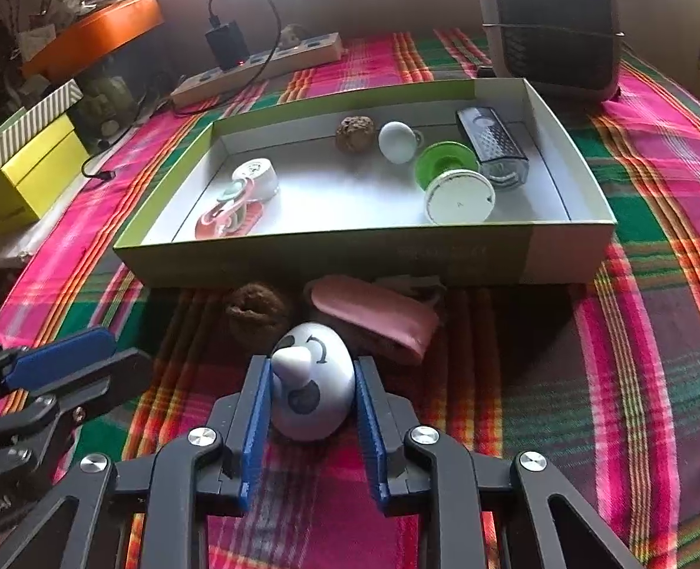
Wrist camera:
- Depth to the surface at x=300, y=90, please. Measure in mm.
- I'd say 348 mm.
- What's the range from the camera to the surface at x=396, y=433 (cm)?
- That's 8.1 cm.
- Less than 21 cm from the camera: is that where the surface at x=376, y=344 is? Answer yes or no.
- yes
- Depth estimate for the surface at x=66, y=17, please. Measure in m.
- Its depth is about 0.314 m.
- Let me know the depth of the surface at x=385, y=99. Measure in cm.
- It's 22.5 cm away.
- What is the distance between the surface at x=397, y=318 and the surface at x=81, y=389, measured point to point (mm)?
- roughly 116 mm
